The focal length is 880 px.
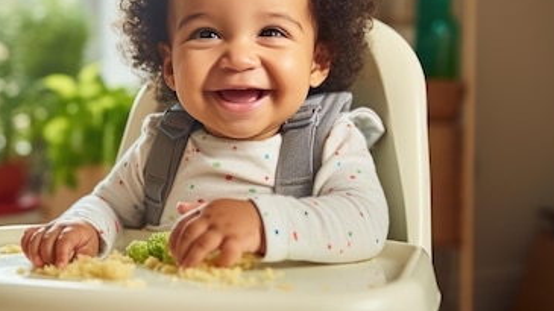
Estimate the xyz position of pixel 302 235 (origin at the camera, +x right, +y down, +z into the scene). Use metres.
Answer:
(0.02, 0.07, 0.79)

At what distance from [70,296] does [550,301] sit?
2.10 meters

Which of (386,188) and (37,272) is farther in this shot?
(386,188)

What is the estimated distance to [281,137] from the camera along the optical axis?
968mm

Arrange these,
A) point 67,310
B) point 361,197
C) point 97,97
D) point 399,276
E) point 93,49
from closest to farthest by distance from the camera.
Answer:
point 67,310
point 399,276
point 361,197
point 97,97
point 93,49

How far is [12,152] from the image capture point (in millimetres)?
2064

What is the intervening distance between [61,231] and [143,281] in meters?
0.20

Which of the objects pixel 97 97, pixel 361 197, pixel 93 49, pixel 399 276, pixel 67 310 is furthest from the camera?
pixel 93 49

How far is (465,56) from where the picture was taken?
2.14m

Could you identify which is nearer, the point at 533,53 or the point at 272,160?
the point at 272,160

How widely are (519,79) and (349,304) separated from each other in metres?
2.22

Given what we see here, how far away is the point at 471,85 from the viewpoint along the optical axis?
2.13m

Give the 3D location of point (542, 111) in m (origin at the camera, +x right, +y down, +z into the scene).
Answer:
(0.81, -0.14, 2.75)

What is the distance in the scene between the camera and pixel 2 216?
198cm

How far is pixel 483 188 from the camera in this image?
2704 mm

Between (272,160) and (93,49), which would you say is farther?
(93,49)

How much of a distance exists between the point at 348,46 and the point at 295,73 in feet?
0.39

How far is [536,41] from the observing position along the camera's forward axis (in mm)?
2705

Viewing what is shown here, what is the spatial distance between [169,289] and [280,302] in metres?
0.09

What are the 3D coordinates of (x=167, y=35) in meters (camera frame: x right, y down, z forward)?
(-0.13, -0.14, 1.02)

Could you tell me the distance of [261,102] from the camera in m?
0.92

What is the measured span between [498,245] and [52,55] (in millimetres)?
1467

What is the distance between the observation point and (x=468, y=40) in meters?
2.11
